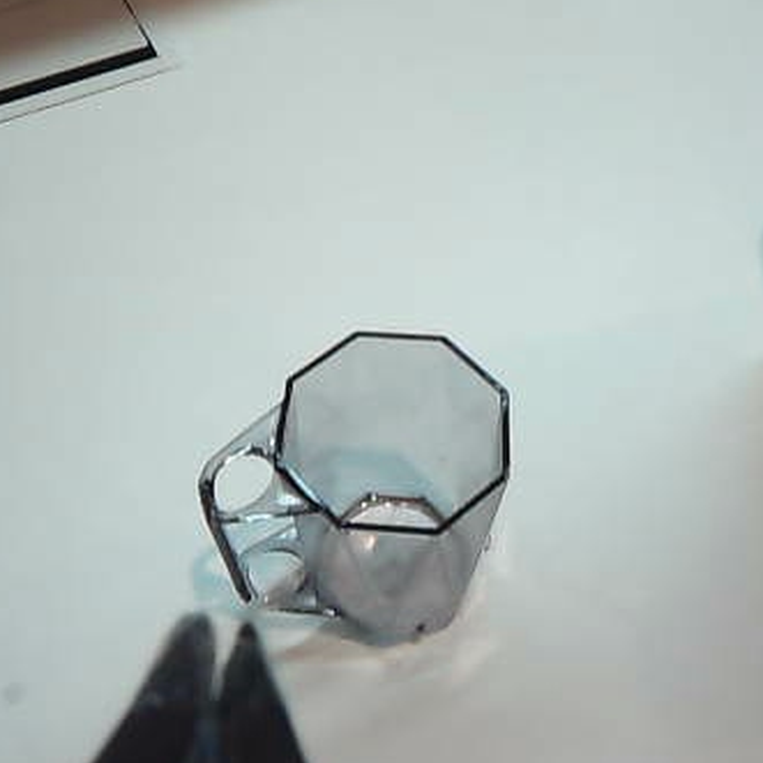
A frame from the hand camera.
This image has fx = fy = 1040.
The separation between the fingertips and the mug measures 13.1 inches.
